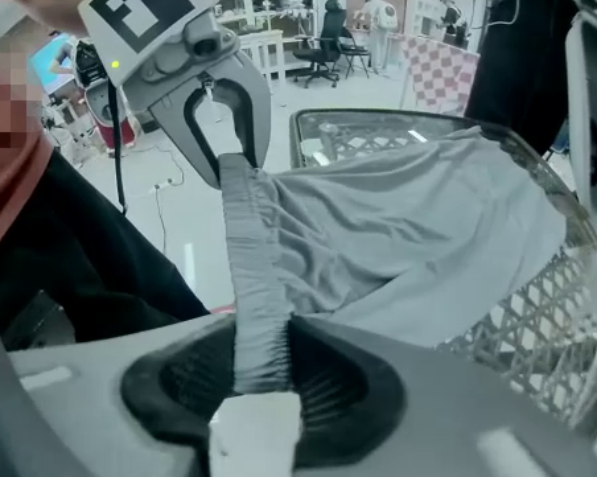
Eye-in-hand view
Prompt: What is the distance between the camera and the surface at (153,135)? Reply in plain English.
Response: The distance from the camera to the surface at (153,135) is 1.672 meters.

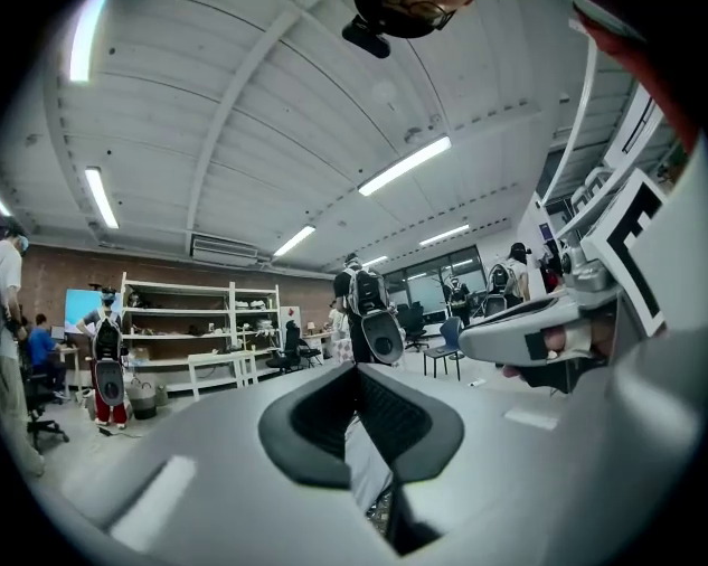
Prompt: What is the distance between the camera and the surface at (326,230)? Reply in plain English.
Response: The distance from the camera to the surface at (326,230) is 3.315 meters.

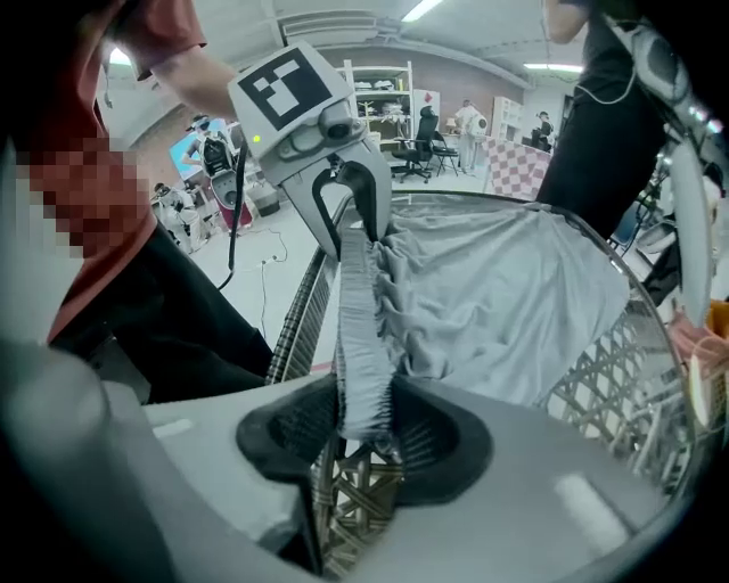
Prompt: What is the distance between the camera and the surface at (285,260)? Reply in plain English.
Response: The distance from the camera to the surface at (285,260) is 1.364 meters.

